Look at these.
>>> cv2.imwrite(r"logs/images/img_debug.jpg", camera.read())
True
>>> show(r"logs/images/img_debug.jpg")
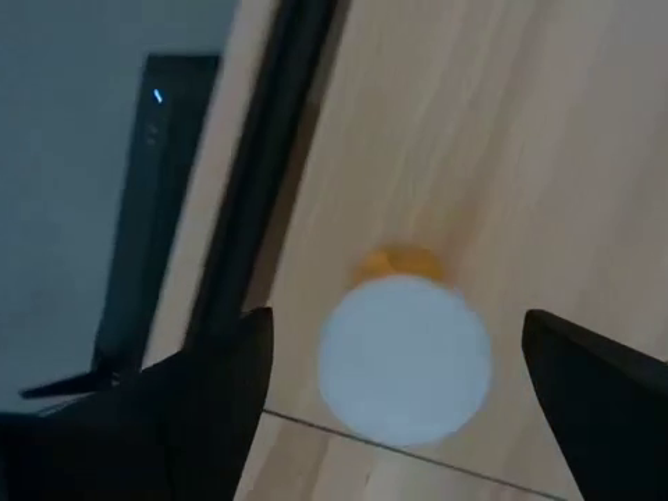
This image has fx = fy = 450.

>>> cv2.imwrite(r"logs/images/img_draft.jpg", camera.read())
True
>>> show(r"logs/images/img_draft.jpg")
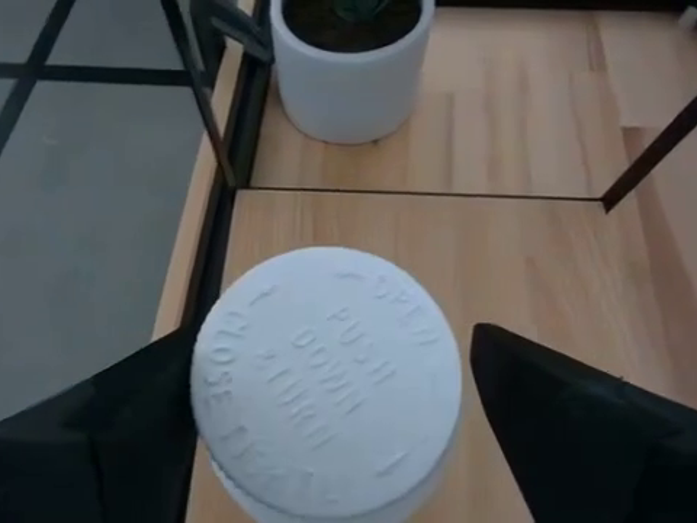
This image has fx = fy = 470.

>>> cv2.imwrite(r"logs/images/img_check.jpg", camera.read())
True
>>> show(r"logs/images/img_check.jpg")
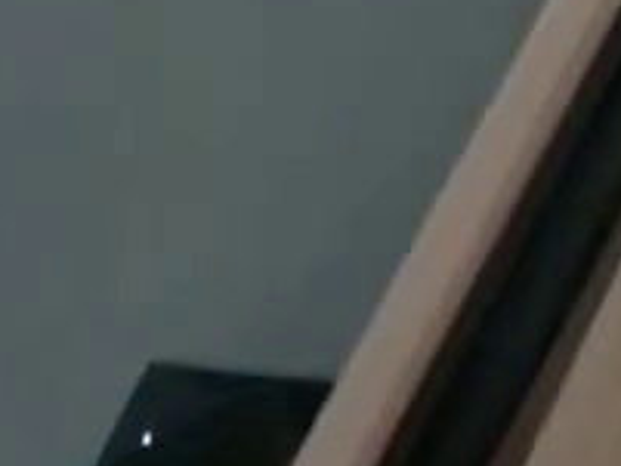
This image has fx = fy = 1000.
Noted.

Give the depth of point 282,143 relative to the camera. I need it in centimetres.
117.0
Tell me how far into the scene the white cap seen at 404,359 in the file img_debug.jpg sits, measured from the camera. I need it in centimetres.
11.4
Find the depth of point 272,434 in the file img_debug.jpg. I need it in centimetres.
22.0
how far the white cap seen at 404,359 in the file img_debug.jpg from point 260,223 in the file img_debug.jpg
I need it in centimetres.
10.6
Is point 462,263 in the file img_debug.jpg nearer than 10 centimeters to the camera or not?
Nope
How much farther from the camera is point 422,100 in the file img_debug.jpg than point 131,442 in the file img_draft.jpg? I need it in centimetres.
9.8
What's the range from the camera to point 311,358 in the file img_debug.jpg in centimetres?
19.0
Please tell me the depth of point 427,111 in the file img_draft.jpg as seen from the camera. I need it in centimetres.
33.4
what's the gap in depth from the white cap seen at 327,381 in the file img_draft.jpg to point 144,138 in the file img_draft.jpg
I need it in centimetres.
124.3
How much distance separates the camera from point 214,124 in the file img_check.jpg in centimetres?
120.4
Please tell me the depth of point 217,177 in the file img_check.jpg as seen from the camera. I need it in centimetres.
118.6
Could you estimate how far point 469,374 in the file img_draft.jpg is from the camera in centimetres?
21.3
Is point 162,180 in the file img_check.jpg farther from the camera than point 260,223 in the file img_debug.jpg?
Yep
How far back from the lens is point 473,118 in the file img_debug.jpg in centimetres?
16.0
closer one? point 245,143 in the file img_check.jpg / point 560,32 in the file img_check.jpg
point 560,32 in the file img_check.jpg
